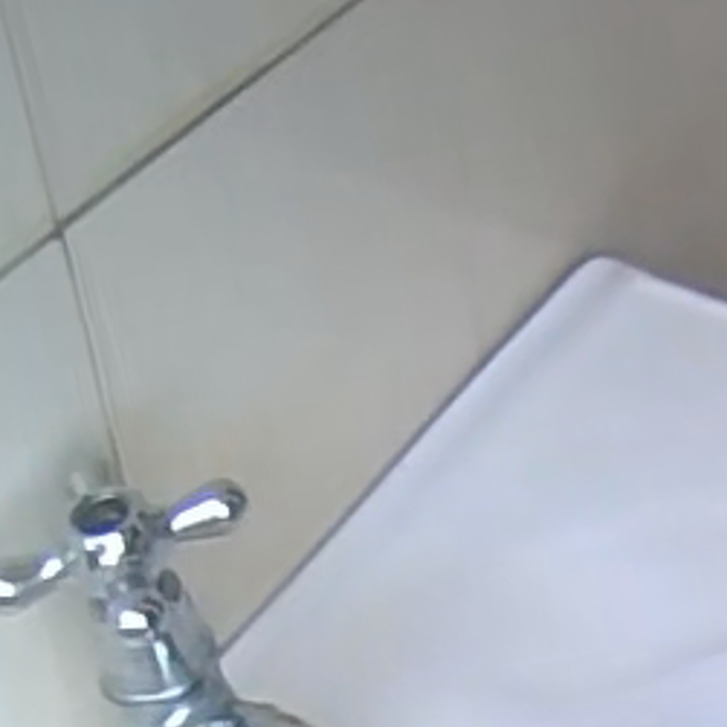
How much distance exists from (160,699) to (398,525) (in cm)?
15.5

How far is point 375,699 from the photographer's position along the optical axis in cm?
48.6

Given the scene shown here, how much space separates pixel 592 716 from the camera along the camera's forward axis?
488mm

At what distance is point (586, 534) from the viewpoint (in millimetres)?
535

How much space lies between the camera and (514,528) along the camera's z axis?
536mm

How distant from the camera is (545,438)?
0.562 meters

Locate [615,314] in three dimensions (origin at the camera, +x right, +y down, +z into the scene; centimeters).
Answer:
(9.4, -1.8, 60.6)

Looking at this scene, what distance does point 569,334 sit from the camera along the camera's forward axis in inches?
23.52

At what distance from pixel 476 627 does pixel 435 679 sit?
0.077 feet

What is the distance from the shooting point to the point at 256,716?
0.381 metres

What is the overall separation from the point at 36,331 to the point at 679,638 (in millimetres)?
225

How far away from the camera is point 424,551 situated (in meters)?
0.527

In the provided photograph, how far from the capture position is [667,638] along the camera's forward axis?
504mm

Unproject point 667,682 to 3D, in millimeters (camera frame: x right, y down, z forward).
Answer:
(94, 98, 494)

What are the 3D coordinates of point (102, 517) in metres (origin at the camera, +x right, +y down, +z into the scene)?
(-0.059, 0.035, 0.378)
